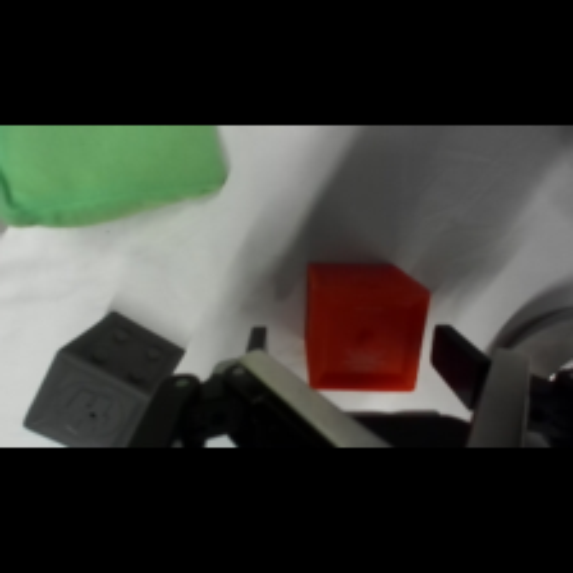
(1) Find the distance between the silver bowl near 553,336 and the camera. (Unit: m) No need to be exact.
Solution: 0.19 m
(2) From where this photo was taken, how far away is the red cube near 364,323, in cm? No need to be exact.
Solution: 15 cm
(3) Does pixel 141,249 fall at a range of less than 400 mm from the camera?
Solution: Yes
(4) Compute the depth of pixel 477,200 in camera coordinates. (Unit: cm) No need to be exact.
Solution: 18 cm
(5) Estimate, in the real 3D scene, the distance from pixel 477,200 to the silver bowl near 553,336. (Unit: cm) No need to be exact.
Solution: 10 cm
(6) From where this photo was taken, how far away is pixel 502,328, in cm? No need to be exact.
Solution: 21 cm
